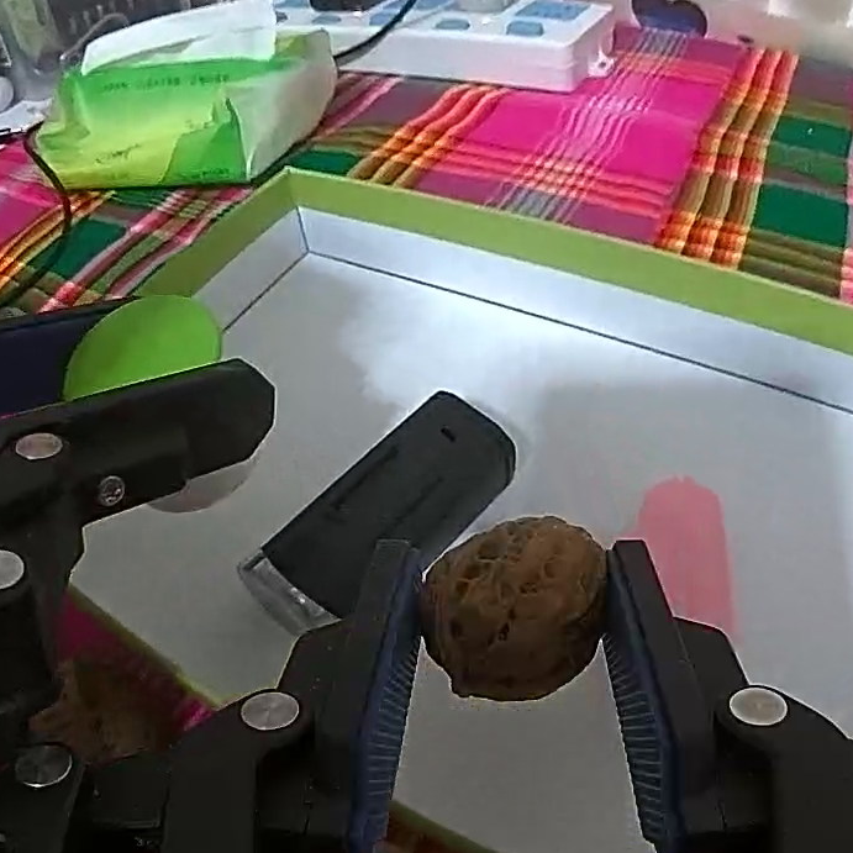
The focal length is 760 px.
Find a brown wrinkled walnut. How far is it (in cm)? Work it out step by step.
Location: (517, 601)
Opposite edges: (424, 608), (603, 608)
Span in pixels = 603 − 424 = 179 px
Physical span ≈ 2.6 cm
Depth = focal length × physical span / span in pixels = 760 × 2.6 / 179 = 11.0 cm
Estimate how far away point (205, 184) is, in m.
0.311
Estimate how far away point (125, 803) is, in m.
0.064
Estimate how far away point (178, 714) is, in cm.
14.3
